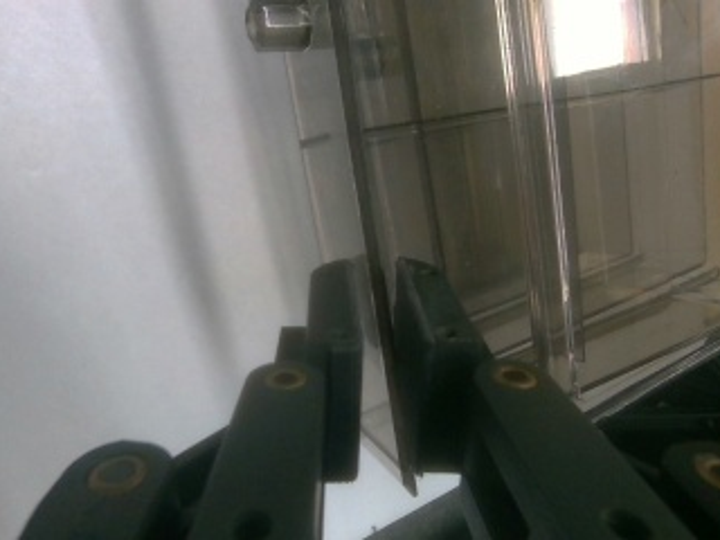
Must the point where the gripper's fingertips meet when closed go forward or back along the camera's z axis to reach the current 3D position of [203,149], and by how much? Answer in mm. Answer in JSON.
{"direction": "forward", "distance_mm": 61}

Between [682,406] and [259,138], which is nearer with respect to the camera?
[259,138]

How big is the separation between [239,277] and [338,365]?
0.119 m

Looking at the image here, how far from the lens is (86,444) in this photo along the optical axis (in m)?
0.168

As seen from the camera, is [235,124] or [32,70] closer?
[32,70]

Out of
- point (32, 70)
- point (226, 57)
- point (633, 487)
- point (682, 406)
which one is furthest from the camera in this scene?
point (682, 406)

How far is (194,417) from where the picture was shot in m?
0.185

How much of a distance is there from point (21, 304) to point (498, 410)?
159mm

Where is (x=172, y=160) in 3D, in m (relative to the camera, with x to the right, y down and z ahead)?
(-0.067, -0.039, 0.170)

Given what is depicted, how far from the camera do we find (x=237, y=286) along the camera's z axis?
0.610 ft

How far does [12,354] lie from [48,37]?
4.09 inches

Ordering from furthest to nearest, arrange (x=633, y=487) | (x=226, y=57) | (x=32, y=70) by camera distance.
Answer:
(x=226, y=57) > (x=32, y=70) > (x=633, y=487)

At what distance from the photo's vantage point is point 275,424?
6.0 cm

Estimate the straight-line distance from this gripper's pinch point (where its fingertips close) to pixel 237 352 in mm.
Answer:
96

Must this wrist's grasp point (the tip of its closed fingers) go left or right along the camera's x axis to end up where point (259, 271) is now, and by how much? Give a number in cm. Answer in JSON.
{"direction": "left", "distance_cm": 4.1}

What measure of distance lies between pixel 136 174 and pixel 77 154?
0.019 meters

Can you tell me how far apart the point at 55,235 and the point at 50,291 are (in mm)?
19

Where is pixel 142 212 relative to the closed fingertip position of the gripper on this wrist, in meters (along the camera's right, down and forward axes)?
(-0.078, -0.027, 0.055)

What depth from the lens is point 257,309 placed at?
0.191 metres

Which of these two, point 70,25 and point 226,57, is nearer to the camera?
point 70,25

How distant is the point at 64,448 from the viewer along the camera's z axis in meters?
0.165

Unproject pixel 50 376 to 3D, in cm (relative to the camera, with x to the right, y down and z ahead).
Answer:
(-10.6, 3.7, 16.1)

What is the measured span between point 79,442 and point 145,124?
0.114 metres

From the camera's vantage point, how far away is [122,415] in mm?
173

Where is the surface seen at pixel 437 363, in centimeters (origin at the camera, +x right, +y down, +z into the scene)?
(1.2, 1.4, 7.6)

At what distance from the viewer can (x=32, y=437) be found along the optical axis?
0.161 metres

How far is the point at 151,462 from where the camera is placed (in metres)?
0.054
